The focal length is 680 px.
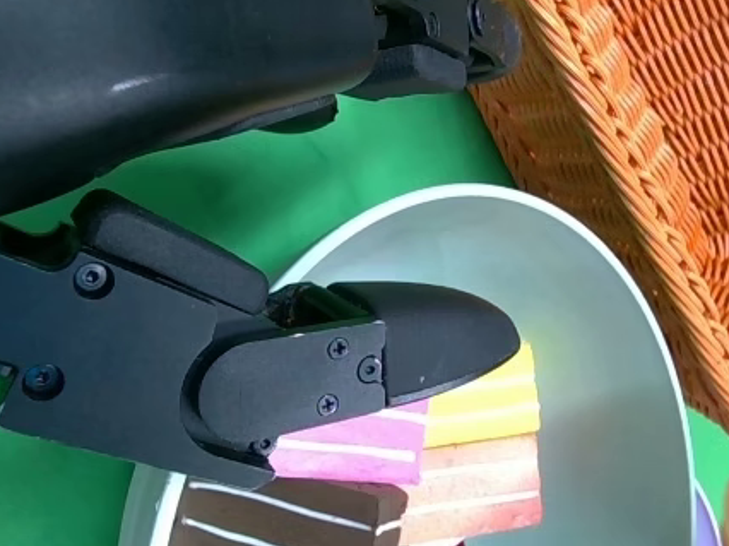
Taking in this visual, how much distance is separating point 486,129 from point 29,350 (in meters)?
0.27

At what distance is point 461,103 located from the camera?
316 millimetres

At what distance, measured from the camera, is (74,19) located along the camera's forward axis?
6.6 centimetres

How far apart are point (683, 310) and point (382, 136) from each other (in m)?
0.14

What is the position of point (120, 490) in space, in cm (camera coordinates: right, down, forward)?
(-7.8, 7.0, 22.0)

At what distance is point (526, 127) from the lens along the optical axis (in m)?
0.29

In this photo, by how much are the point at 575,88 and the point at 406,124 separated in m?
0.08

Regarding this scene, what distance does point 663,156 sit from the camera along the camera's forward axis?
39.1 cm

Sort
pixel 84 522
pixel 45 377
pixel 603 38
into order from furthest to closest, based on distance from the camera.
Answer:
pixel 603 38, pixel 84 522, pixel 45 377

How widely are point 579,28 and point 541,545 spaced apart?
0.635ft

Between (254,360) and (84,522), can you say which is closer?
(254,360)

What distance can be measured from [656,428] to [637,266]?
6.9cm

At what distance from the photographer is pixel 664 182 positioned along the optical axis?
39.0 cm

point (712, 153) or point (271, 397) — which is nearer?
point (271, 397)

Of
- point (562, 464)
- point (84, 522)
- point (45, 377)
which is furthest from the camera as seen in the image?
point (562, 464)

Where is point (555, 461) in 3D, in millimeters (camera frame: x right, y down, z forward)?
(77, 75, 267)

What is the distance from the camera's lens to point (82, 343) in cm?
9.6

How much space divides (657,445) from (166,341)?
0.20 metres

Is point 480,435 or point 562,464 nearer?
point 480,435

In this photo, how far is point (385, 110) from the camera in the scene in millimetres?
290

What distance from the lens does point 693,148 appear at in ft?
1.29

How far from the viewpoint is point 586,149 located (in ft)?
0.86

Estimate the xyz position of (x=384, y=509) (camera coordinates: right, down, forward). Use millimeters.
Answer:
(5, 63, 180)
